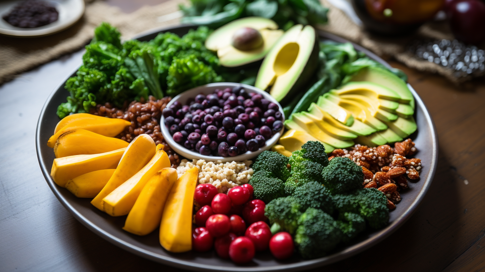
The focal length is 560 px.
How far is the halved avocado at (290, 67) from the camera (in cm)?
55.5
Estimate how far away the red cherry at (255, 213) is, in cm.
45.3
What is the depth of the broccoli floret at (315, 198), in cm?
44.2
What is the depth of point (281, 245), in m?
0.424
